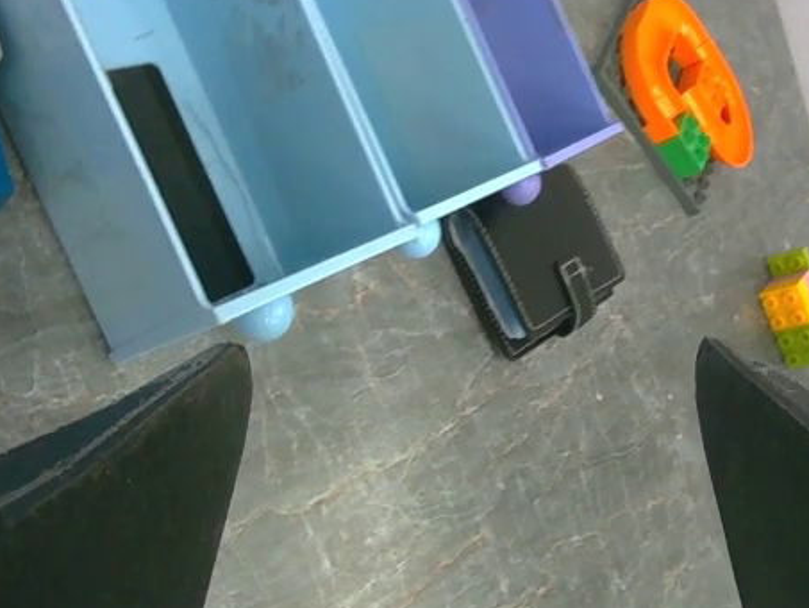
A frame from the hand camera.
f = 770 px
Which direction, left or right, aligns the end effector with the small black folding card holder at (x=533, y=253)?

right

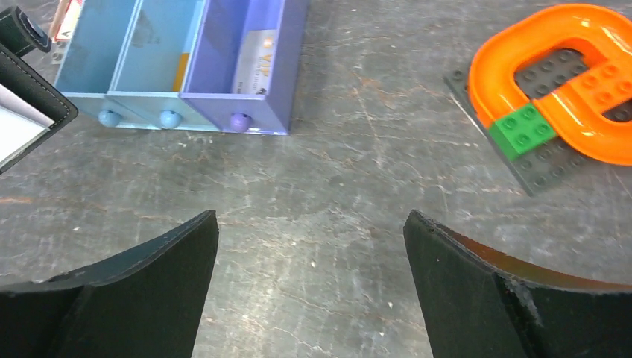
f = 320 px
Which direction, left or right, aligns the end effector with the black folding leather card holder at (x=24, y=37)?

left

